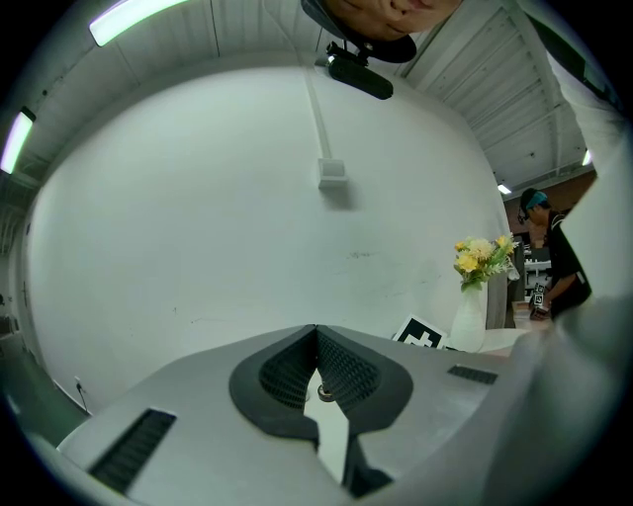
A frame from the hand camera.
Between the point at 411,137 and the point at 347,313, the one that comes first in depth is the point at 347,313.
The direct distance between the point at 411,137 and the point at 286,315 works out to 96.0 centimeters.
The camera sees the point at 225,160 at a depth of 40.2 centimeters.
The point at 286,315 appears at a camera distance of 39.8 centimeters.
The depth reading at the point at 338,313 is 42.2 centimeters.
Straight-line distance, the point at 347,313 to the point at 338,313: 2.8 centimeters.
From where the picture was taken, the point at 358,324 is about 42.8 centimeters away.
